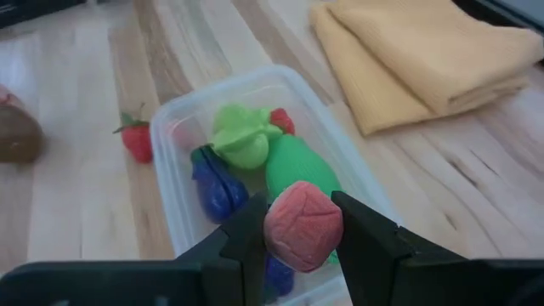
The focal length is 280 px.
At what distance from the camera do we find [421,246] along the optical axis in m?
0.063

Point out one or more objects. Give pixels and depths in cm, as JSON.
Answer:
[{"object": "tupperware", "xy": [184, 119], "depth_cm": 22.2}, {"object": "round pink toy fruit", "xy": [303, 226], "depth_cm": 8.4}]

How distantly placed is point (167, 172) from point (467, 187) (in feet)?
0.726

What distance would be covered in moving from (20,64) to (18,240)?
0.876 feet

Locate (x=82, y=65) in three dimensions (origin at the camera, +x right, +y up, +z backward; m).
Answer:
(-0.243, 0.115, -0.348)

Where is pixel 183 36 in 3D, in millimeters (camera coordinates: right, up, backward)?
(-117, 155, -357)

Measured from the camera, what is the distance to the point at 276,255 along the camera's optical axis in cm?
8.7

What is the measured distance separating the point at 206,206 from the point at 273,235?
115 mm

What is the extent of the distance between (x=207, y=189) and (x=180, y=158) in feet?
0.121

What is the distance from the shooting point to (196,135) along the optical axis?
0.787 ft

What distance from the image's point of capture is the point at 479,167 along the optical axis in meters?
0.217

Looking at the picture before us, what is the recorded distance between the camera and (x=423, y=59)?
237mm

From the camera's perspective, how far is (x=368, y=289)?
0.235 ft

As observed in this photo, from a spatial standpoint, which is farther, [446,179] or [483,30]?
[483,30]

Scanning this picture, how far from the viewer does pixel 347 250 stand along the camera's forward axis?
0.085m

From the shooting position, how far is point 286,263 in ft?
0.287

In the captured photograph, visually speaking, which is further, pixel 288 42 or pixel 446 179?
pixel 288 42

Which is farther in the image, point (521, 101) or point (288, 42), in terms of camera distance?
point (288, 42)
